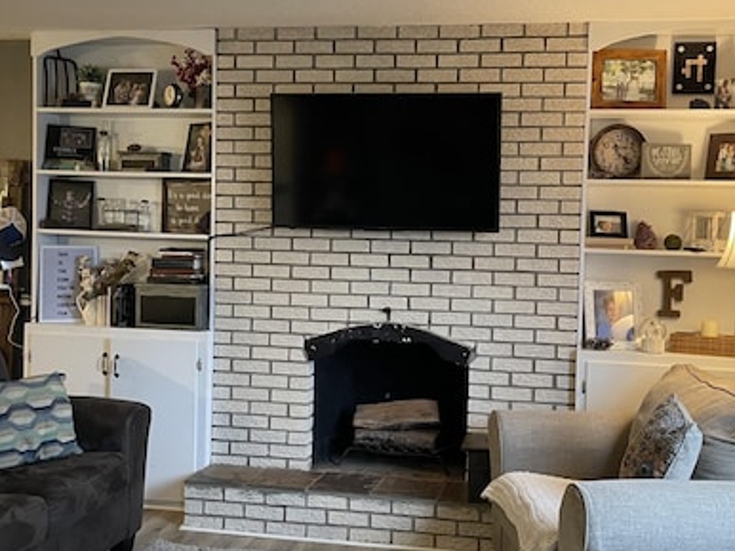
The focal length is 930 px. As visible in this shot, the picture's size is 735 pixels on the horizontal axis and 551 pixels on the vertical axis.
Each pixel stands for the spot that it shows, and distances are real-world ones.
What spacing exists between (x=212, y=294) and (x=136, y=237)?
533 millimetres

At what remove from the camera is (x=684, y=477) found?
2.92 metres

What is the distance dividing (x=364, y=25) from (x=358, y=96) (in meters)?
0.35

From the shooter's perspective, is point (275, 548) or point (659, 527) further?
point (275, 548)

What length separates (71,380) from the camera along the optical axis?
4.70 meters

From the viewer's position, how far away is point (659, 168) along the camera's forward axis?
4.22 metres

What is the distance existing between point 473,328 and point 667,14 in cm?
164

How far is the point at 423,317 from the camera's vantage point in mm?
4412

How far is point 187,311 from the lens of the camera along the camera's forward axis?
4581mm

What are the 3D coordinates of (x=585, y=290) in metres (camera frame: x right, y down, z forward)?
(1.02, 0.07, 4.33)

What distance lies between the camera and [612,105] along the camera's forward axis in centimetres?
424

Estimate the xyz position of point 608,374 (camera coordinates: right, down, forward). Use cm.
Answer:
(108, 44, 411)

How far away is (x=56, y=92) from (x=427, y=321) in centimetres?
224

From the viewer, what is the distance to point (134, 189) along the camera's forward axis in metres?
4.90

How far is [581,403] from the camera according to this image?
4168 mm

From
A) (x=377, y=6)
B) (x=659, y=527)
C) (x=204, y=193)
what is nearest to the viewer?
(x=659, y=527)

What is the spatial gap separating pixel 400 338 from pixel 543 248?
796 mm

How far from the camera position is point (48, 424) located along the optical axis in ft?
12.2

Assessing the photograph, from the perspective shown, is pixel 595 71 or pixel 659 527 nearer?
pixel 659 527

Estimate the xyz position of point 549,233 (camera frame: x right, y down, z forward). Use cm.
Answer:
(84, -19, 425)

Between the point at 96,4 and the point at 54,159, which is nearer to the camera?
the point at 96,4

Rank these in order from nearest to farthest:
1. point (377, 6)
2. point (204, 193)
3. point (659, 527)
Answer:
point (659, 527) < point (377, 6) < point (204, 193)

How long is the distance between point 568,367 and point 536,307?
1.01 ft
